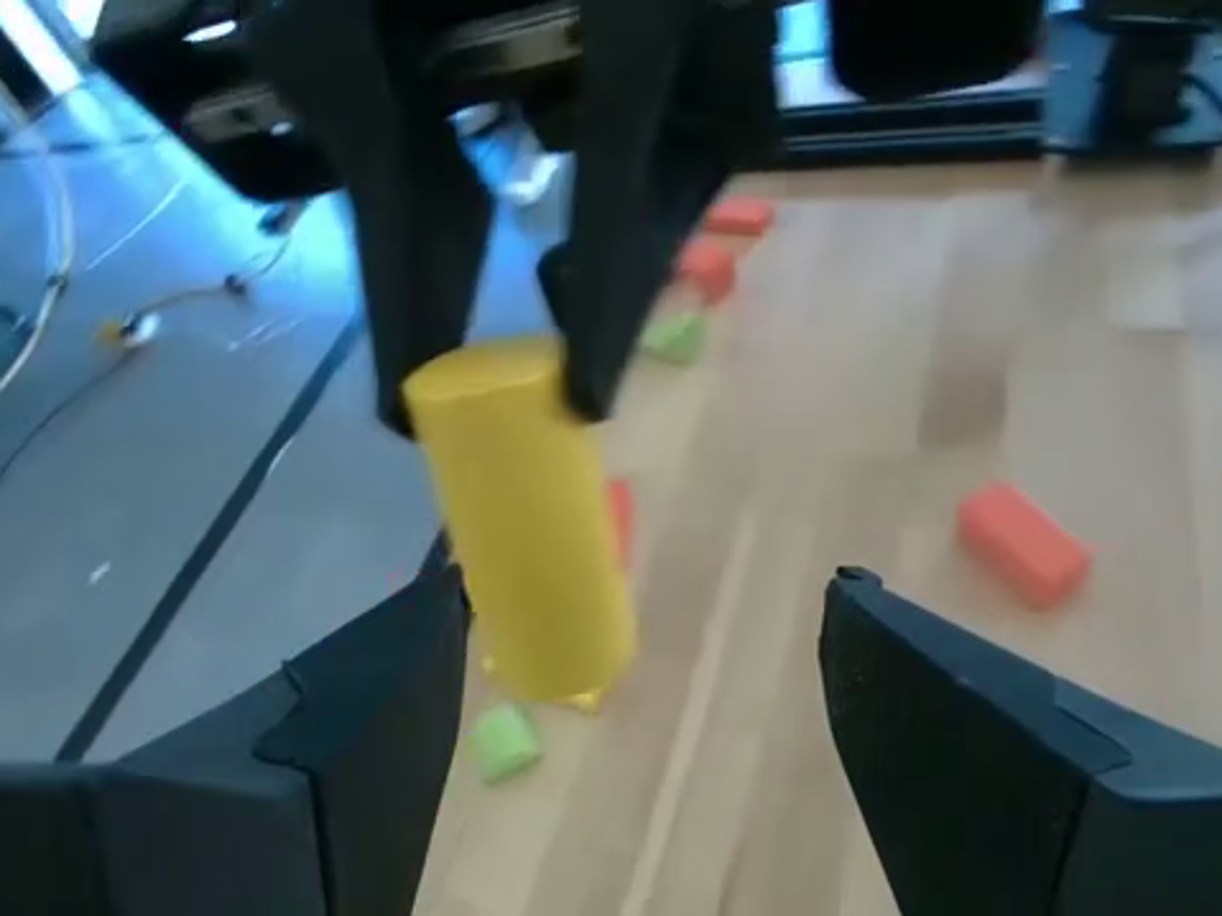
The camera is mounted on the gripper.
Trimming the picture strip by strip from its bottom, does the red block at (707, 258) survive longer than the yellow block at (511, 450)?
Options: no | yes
yes

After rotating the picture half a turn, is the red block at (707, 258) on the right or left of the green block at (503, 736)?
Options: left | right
left

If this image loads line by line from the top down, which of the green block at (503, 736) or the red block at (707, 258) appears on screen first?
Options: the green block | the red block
the red block

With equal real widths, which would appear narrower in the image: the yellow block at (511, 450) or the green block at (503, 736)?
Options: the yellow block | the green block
the green block

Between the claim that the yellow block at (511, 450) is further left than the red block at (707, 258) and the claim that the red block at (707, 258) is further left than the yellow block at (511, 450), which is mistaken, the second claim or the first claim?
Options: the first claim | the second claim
the second claim

